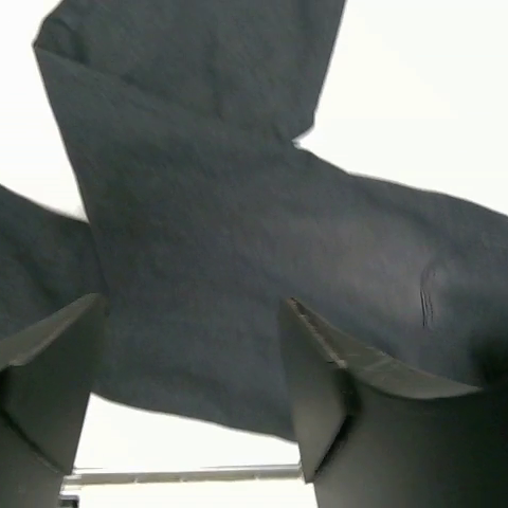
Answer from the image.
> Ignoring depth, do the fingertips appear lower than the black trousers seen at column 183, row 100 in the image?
Yes.
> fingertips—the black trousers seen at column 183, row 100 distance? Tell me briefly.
19.1 centimeters from the fingertips.
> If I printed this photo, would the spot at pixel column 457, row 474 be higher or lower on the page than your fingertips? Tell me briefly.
In the photo, the spot at pixel column 457, row 474 appears lower than the fingertips.
